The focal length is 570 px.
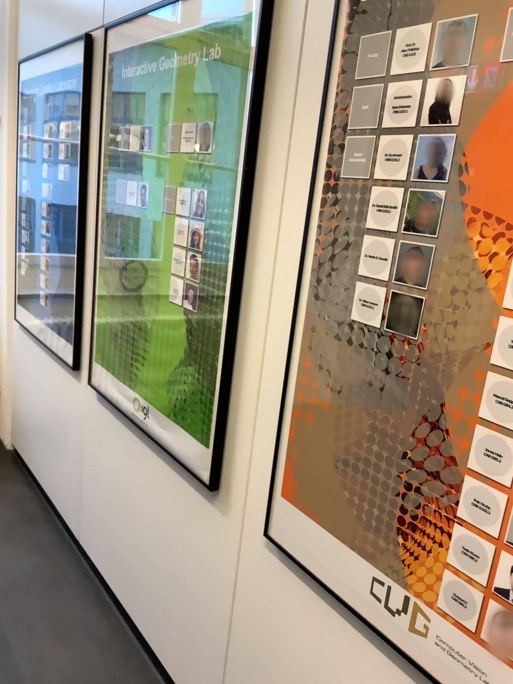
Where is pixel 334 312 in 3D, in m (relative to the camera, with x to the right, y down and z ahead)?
(0.16, -0.04, 1.16)

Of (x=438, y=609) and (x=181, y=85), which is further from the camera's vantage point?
(x=181, y=85)

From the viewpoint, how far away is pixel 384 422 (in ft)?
3.48

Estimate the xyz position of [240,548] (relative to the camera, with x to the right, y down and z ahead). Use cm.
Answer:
(-4, 56, 150)

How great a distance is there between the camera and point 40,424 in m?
2.94

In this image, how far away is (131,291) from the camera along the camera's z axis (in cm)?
191

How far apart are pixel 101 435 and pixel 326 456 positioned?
1307mm

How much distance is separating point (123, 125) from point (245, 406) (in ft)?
3.52

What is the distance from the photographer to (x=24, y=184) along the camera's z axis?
2.85m

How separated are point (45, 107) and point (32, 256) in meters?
0.75

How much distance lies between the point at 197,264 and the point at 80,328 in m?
0.91

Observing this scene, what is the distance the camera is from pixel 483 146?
34.3 inches

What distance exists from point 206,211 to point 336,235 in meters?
0.50

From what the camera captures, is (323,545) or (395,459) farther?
(323,545)

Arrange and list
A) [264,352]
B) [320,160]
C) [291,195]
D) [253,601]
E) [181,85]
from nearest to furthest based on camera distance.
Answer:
[320,160]
[291,195]
[264,352]
[253,601]
[181,85]

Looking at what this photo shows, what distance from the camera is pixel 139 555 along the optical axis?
2.03m

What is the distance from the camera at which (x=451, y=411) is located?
0.94 metres

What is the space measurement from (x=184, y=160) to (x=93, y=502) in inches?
59.2

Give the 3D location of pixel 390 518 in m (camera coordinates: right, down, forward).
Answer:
(0.25, 0.34, 1.06)

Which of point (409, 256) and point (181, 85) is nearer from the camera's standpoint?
point (409, 256)

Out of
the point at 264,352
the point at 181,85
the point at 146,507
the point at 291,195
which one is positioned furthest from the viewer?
the point at 146,507

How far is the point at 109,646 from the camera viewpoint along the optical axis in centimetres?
205

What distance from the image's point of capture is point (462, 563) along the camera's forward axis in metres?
0.94
